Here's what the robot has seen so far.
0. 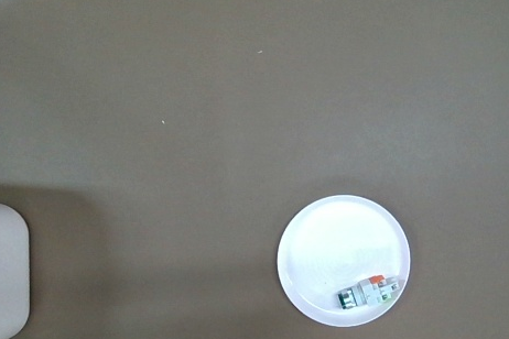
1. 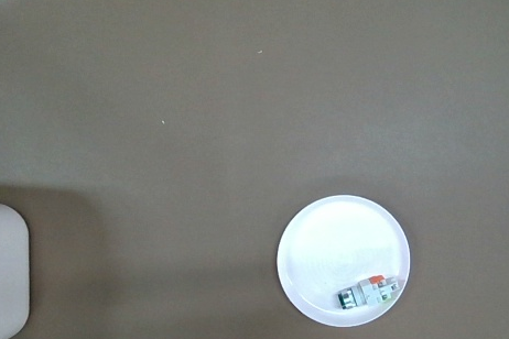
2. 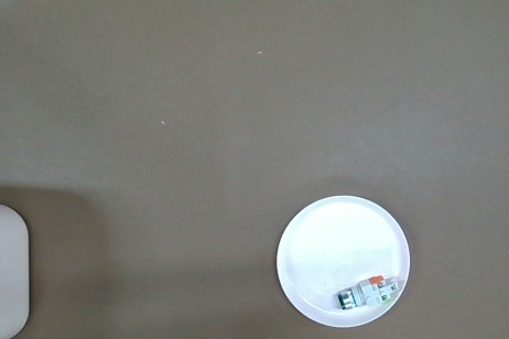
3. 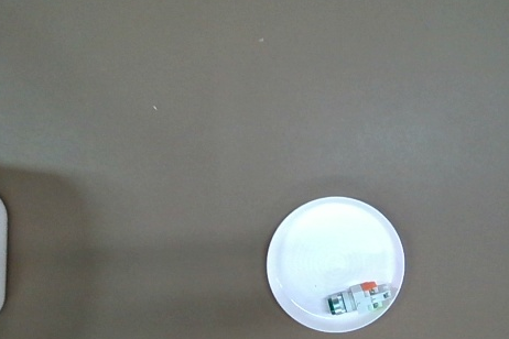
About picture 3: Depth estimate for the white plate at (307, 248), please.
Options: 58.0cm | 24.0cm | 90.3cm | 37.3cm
58.0cm
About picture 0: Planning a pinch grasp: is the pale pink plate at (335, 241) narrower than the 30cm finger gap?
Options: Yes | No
Yes
